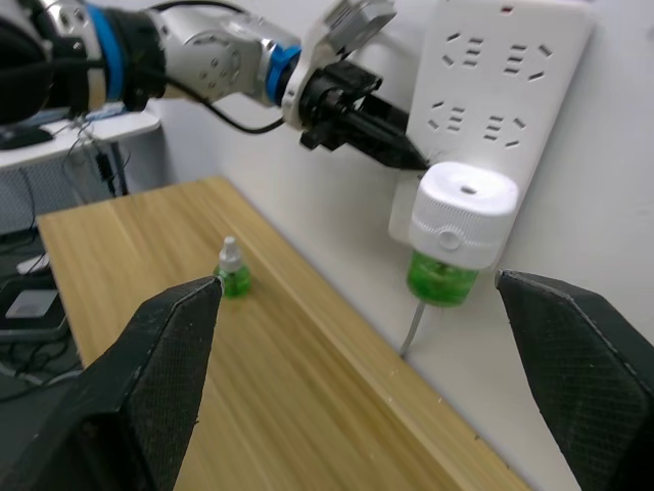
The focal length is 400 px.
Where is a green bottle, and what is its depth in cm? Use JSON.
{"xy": [232, 271], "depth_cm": 50.6}
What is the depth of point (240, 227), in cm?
64.0
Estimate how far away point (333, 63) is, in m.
0.303
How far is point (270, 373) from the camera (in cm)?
43.2
